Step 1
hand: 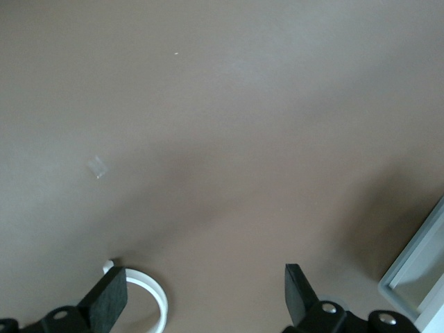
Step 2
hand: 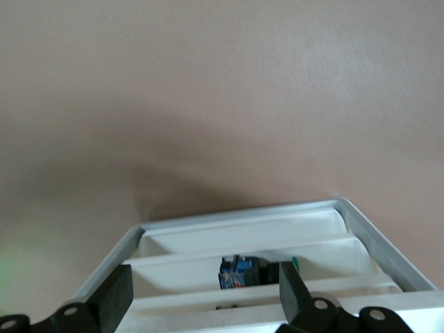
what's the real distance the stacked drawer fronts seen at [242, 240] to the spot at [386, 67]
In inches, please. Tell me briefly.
It's about 10.1 inches.
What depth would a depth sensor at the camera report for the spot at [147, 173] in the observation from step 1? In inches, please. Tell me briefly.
The depth is 17.1 inches.
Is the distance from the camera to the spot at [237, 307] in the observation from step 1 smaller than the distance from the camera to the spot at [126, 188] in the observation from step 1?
No
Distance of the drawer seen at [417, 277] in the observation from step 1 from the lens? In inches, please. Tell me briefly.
It's 19.4 inches away.
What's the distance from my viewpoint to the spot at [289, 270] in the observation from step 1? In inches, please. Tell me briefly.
Its depth is about 5.6 inches.
